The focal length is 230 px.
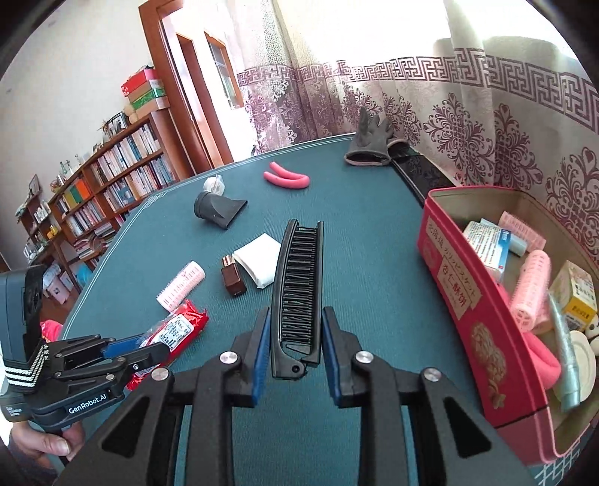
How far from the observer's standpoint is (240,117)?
3.29 m

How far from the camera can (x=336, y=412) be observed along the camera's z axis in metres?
0.14

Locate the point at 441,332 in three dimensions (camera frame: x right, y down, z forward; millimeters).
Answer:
(123, 65, 156)

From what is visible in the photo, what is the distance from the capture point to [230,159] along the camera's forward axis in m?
2.38

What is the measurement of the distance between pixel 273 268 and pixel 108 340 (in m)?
0.19

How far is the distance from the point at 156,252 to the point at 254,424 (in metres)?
0.35

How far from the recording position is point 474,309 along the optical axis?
118 millimetres

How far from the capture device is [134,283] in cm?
32.6

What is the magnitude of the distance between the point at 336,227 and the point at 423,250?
119 millimetres

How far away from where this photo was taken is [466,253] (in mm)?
128

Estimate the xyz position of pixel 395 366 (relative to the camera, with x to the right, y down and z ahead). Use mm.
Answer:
(78, 86, 151)

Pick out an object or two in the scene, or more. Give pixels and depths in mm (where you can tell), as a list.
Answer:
- pink tin (487, 329)
- black folding comb (300, 284): 124 mm

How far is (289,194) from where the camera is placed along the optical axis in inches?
15.18

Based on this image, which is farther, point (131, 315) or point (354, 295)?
point (131, 315)

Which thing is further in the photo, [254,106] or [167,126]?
[167,126]

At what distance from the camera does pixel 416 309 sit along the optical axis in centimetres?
18.1

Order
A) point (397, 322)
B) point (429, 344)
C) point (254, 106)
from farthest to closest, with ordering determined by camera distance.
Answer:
1. point (254, 106)
2. point (397, 322)
3. point (429, 344)

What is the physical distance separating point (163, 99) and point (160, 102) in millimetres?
62
